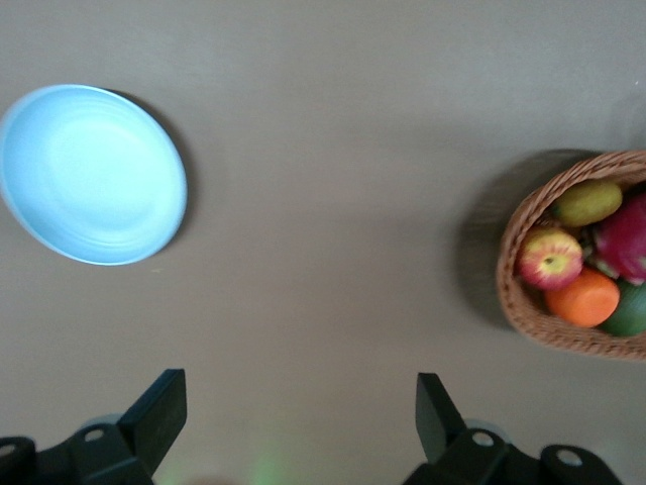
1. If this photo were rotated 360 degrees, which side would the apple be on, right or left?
right
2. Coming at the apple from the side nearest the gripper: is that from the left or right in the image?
left
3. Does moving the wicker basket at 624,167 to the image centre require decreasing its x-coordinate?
yes
